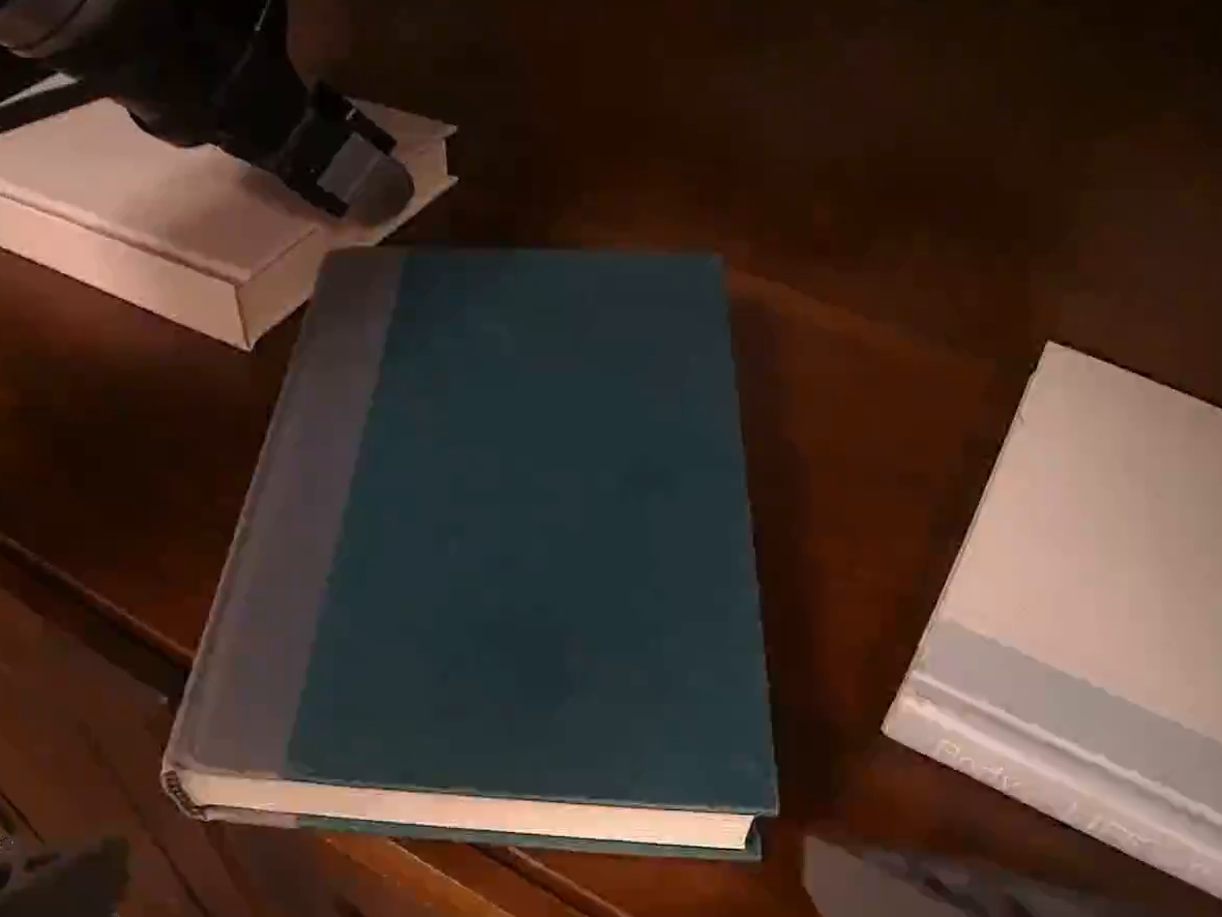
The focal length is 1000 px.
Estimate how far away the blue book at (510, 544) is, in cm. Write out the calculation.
True size: about 15.8 cm
Endpoints: (238, 530), (753, 558)
Size in the image = sqrt((753 - 238)^2 + (558 - 530)^2) = 516 px
Depth = focal length * true size / size in the image = 1000 * 15.8 / 516 = 30.6 cm
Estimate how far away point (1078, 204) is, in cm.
33.7
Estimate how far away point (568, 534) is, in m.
0.306
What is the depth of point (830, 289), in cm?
42.0
